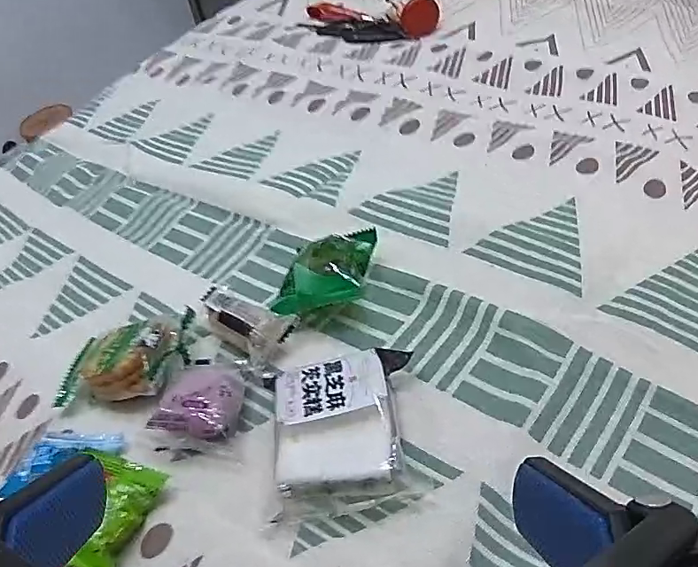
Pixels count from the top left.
Q1. In this picture, how far from the camera is the white pack at (334,427)?
A1. 0.269 m

Q2. Based on this photo, what's the distance between the white pack at (334,427) and the spot at (268,539)?
A2. 0.054 m

Q3. I want to know how far the spot at (515,186) is from the camera.
A3. 0.397 m

Q4. Depth estimate for the spot at (507,357), please.
A4. 0.302 m

